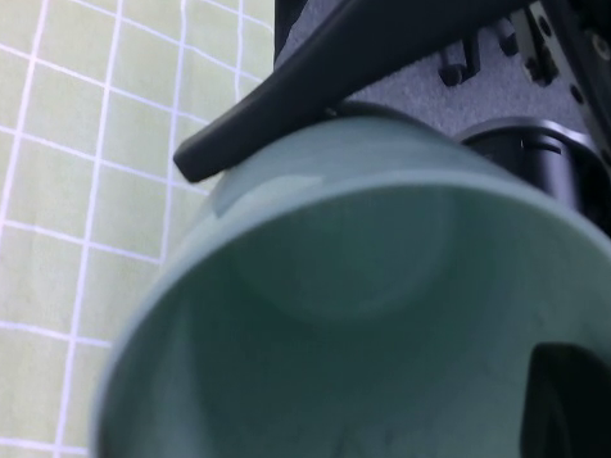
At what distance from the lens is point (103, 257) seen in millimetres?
272

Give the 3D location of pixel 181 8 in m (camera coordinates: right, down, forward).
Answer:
(-0.051, -0.092, 0.322)

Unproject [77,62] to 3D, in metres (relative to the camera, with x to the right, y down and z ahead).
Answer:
(-0.084, -0.062, 0.288)

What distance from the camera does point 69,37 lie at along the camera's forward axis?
29.0cm

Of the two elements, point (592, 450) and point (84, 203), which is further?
point (84, 203)

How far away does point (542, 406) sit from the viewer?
11.1 cm

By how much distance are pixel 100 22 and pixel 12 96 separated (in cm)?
4.9

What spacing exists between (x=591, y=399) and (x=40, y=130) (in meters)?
0.225

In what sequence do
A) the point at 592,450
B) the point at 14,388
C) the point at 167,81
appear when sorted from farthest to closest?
the point at 167,81
the point at 14,388
the point at 592,450

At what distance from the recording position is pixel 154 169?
0.293 meters

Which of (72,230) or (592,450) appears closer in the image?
(592,450)

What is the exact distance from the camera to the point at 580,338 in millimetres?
119

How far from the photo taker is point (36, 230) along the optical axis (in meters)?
0.262

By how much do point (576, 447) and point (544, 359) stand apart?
0.081 feet

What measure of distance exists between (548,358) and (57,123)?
0.698ft

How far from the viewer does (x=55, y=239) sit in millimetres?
265

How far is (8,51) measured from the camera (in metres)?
0.275

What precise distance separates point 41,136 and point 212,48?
0.086 meters

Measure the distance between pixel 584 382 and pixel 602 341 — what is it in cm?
1.4

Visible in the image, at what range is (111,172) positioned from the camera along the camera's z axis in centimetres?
28.3

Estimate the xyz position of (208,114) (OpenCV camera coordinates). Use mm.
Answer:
(-39, -46, 313)

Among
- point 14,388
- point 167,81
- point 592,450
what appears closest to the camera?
point 592,450
